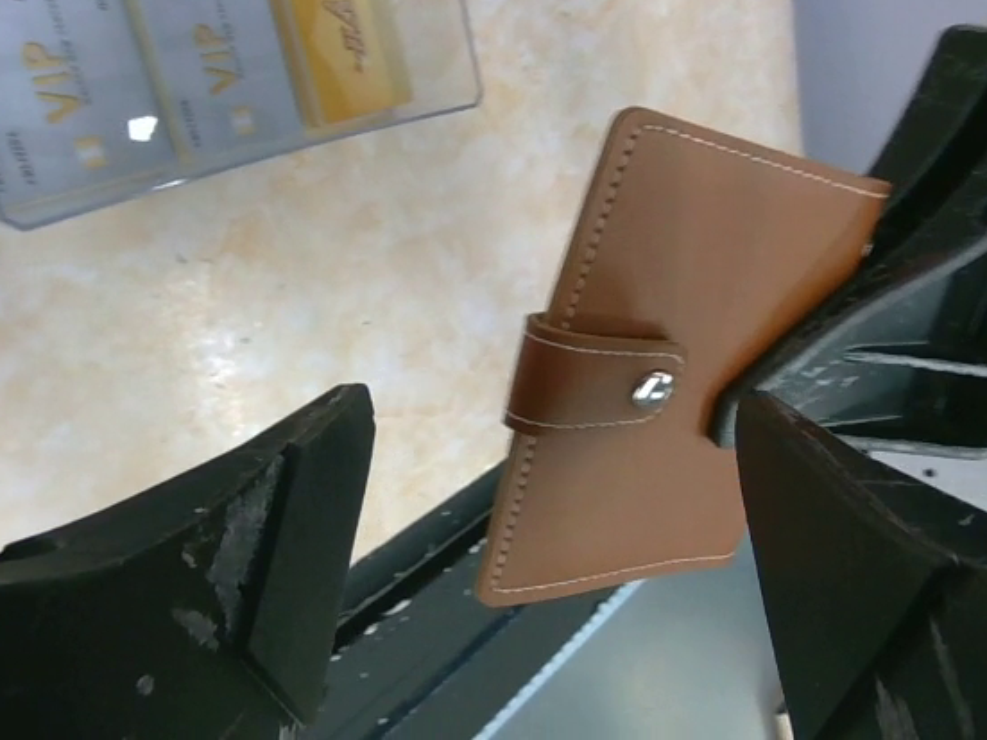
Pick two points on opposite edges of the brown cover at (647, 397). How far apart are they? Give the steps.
Physical size ≈ 10.3 cm
Opposite edges: (562, 595), (756, 146)
Size in pixels = √((756 − 562)² + (595 − 146)²) = 489 px
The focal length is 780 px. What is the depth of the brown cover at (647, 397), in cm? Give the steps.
Distance from the camera = focal length × physical size ÷ size in pixels = 780 × 10.3 ÷ 489 = 16.4 cm
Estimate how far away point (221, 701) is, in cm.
8.4
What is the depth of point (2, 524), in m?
0.28
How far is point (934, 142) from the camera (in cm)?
19.2
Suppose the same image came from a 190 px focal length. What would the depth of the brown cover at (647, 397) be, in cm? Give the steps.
Distance from the camera = focal length × physical size ÷ size in pixels = 190 × 10.3 ÷ 489 = 4.0 cm
